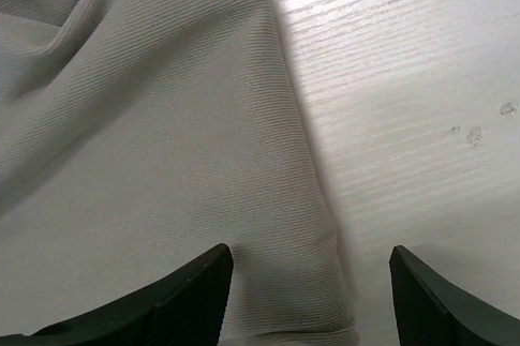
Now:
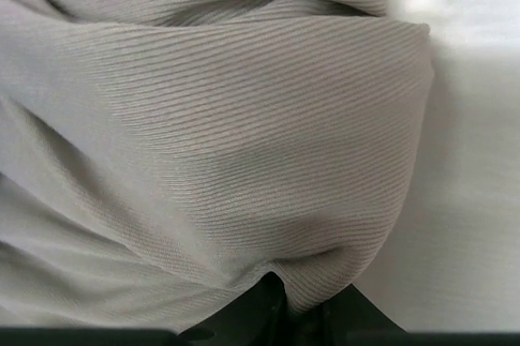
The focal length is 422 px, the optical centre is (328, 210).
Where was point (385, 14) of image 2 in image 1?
out of view
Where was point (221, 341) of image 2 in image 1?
on the gripper
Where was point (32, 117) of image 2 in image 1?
out of view
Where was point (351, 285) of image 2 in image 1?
on the gripper
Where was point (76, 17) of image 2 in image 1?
out of view
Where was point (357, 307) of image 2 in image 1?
on the gripper
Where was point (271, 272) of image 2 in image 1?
on the gripper
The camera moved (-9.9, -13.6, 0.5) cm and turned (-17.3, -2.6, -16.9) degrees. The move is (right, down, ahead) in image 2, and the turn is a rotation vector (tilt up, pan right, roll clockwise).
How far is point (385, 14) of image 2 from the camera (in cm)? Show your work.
Match in image 1: out of view, so can't triangulate
Depth by eye ≈ 11.2 cm
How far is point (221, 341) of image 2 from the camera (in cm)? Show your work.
Match in image 1: it moves with the camera, so can't triangulate
Depth by eye ≈ 7.0 cm
